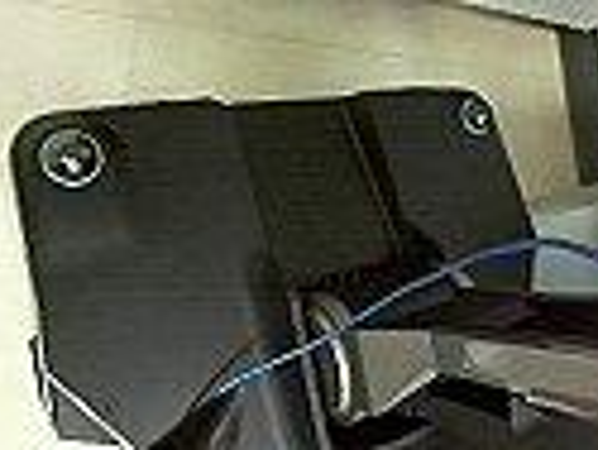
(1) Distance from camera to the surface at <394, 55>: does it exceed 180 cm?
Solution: nope
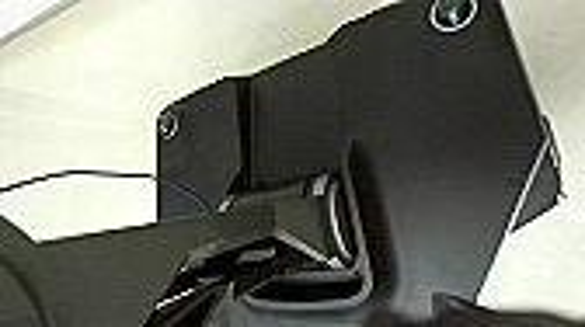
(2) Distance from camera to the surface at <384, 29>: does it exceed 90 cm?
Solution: nope
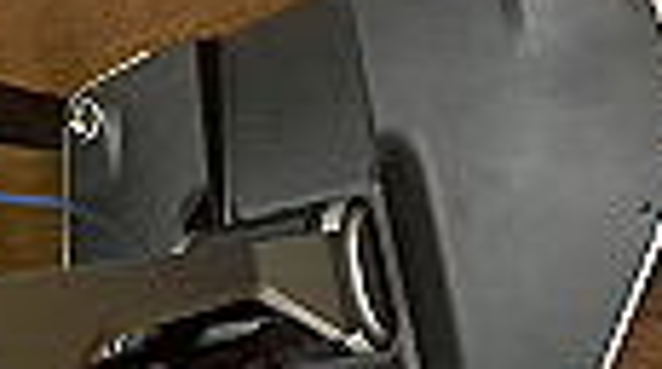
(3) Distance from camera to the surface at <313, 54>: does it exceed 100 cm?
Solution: nope
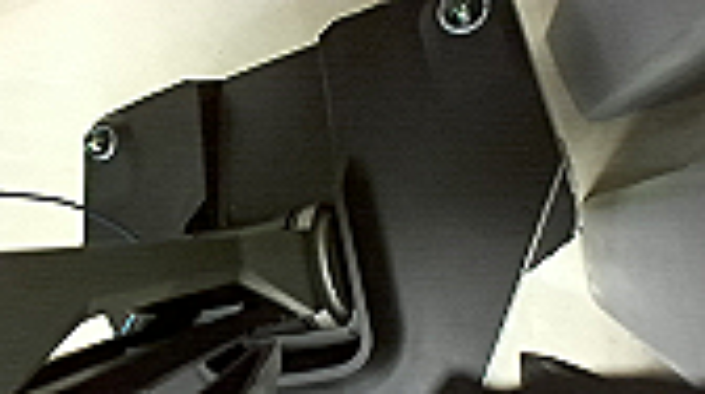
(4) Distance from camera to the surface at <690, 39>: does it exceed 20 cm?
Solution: yep
